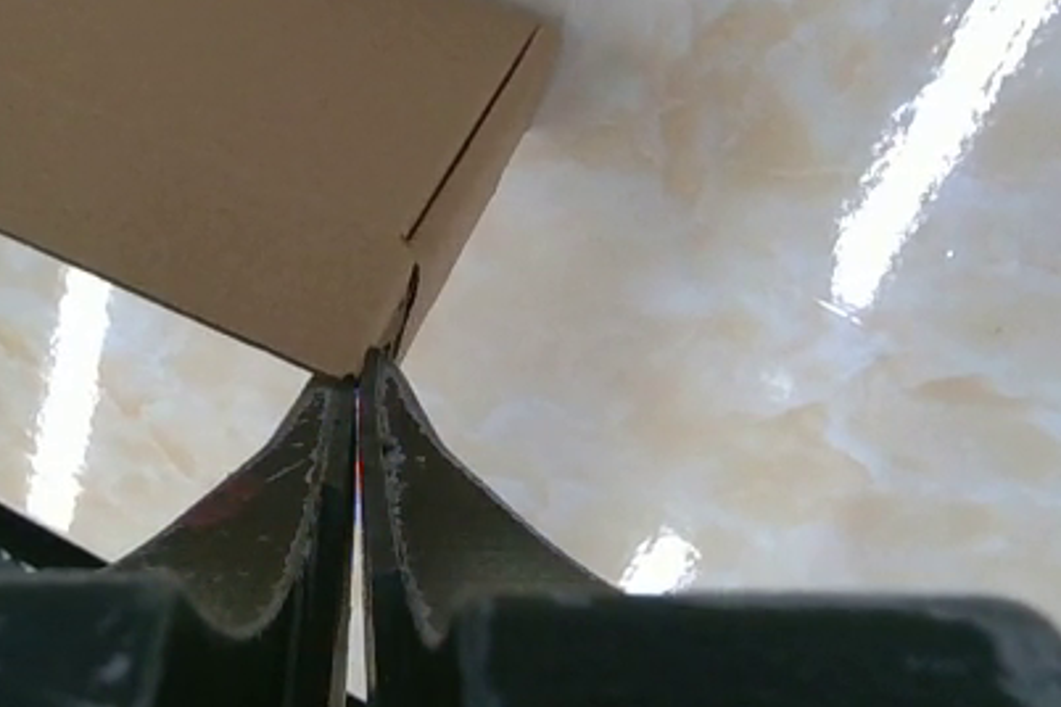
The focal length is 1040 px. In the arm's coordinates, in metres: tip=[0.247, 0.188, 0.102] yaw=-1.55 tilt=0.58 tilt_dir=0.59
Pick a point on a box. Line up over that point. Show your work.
Box: at (259, 122)
Spot straight below the gripper: (504, 180)
Gap right in the image ≈ -0.024 m
Gap up in the image ≈ 0.030 m
Image right, in the arm's axes = (cos(yaw), sin(yaw)) = (cos(-1.55), sin(-1.55)) = (0.021, -1.000)
Image up, in the arm's axes = (-sin(yaw), cos(yaw)) = (1.000, 0.021)
Move = gap right * image right + gap up * image up = -0.024 * (0.021, -1.000) + 0.030 * (1.000, 0.021) = (0.029, 0.025) m
Goal = tip + move = (0.247, 0.188) + (0.029, 0.025) = (0.276, 0.213) m
Length of the move = sqrt(0.029^2 + 0.025^2) = 0.038 m
Lined up before moving (within 0.02 m)? 0.038 >= 0.02, so no
